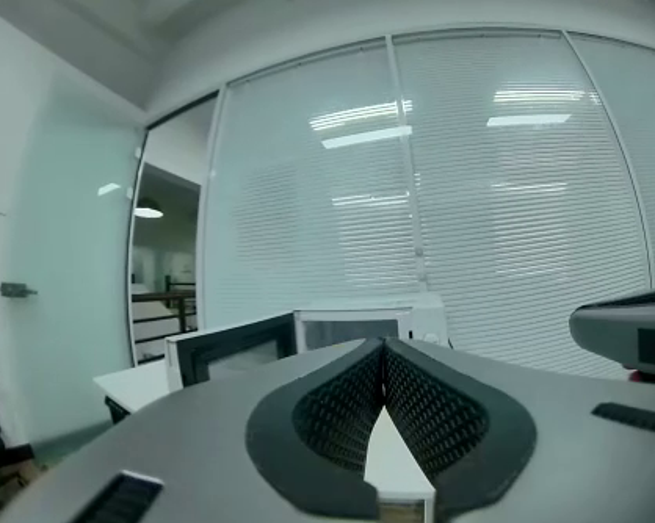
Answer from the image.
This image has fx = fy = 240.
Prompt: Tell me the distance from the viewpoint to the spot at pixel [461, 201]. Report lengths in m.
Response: 0.797 m

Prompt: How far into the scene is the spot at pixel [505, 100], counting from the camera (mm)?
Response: 710 mm

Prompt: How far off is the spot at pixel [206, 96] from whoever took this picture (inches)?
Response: 56.3 in

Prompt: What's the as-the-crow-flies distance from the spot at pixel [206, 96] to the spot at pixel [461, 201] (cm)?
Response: 183.9 cm

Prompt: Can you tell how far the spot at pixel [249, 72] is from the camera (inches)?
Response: 49.8 in

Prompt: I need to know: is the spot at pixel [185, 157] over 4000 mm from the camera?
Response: No

